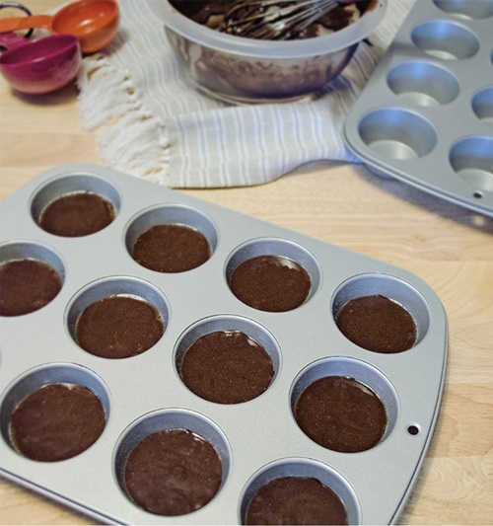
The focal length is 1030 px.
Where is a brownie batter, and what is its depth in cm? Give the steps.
Position in the image: (173, 473)
Edge pixels: (125, 480), (221, 466)
Apparent size = sqrt((221 - 125)^2 + (480 - 466)^2) = 97 px
Physical size: about 5.9 cm
Distance from the camera = focal length * physical size / apparent size = 1030 * 5.9 / 97 = 62.6 cm
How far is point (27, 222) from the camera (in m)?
0.750
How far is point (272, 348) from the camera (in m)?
0.687
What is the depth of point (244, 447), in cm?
62.1
